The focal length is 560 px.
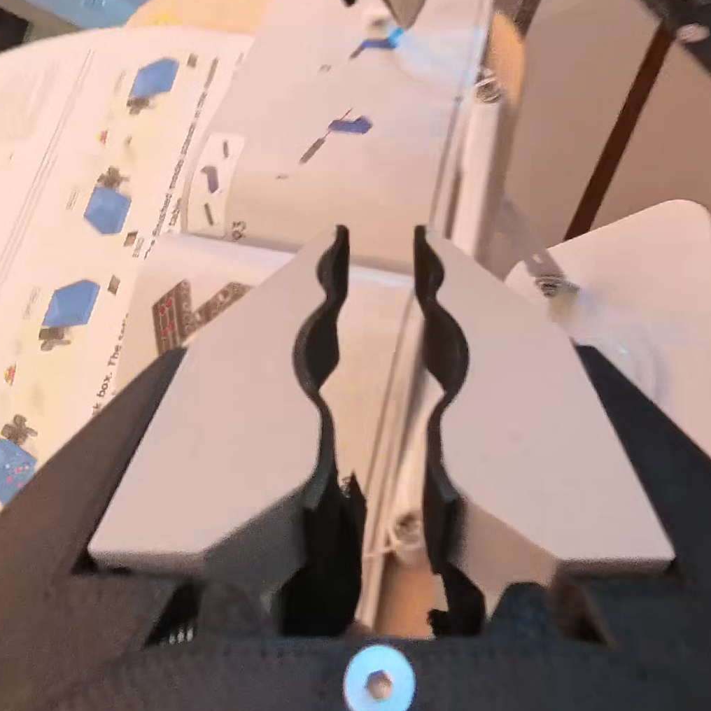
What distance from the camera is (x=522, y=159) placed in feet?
1.54

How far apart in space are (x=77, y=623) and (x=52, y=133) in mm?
328

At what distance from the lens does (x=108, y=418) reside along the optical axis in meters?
0.08

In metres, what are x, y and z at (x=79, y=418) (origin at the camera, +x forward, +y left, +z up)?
(0.264, 0.122, -0.024)

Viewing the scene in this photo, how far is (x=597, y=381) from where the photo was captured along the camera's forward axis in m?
0.09

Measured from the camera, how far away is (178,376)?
0.297 ft

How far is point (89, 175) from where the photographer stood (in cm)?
29.5

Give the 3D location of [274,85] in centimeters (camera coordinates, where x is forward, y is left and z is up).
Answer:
(26.6, 3.9, 13.6)

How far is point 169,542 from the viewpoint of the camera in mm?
69

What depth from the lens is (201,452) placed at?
79mm

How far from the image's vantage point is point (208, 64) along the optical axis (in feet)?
0.95

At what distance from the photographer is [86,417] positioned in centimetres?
26.4

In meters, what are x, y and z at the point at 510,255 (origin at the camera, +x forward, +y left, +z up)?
(0.456, -0.130, 0.088)
